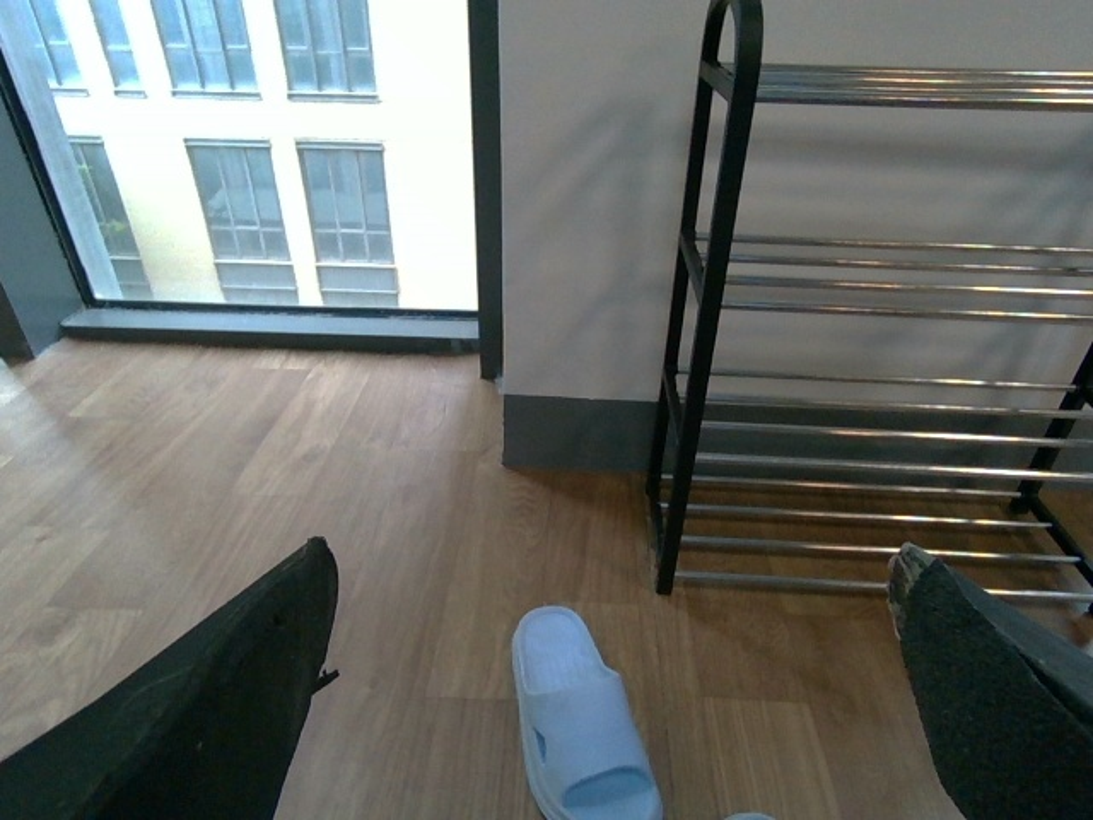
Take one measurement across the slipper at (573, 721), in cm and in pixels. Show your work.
Actual size ~ 9.3 cm
Edge pixels: (523, 737), (627, 704)
Size in pixels = sqrt((627 - 523)**2 + (737 - 704)**2) = 109 px
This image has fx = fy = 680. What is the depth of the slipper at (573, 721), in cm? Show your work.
Distance from the camera = focal length * actual size / size in pixels = 680 * 9.3 / 109 = 58.0 cm
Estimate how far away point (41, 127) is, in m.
1.225
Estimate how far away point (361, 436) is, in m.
1.015
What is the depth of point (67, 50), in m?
1.246
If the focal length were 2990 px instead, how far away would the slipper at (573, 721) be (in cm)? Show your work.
Distance from the camera = focal length * actual size / size in pixels = 2990 * 9.3 / 109 = 255.1 cm
